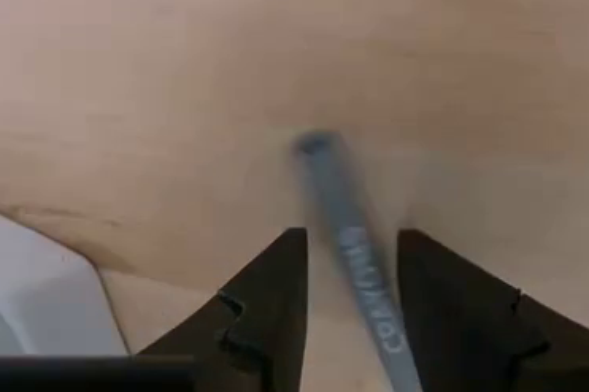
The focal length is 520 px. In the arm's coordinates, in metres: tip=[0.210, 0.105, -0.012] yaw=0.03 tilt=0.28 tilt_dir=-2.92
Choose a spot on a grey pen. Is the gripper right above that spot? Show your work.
Grey pen: pixel (354, 275)
Where the gripper would land: (359, 246)
Offset right in the image: about 0.000 m
Offset up in the image: about -0.005 m
Image right, in the arm's axes = (cos(yaw), sin(yaw)) = (cos(0.03), sin(0.03)) = (1.000, 0.030)
Image up, in the arm's axes = (-sin(yaw), cos(yaw)) = (-0.030, 1.000)
Move = offset right * image right + offset up * image up = 0.000 * (1.000, 0.030) + (-0.005) * (-0.030, 1.000) = (0.000, -0.005) m
Target = tip + move = (0.210, 0.105) + (0.000, -0.005) = (0.210, 0.100) m
Distance to move = sqrt(0.000^2 + (-0.005)^2) = 0.005 m
Lined up (within 0.02 m)? 0.005 < 0.02, so yes
